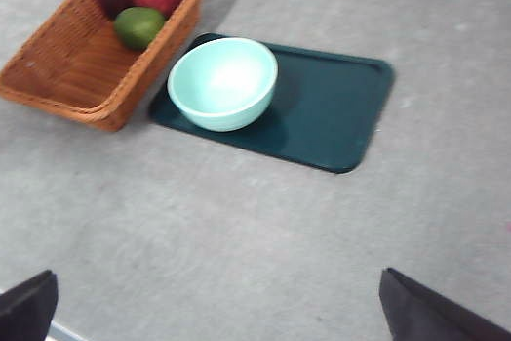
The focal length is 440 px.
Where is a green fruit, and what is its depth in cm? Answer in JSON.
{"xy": [137, 24], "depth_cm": 56.9}
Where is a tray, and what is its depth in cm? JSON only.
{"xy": [318, 124], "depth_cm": 48.9}
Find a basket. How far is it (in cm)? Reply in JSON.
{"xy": [72, 70], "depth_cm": 62.4}
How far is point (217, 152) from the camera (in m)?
0.503
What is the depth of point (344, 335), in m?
0.369
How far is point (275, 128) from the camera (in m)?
0.500
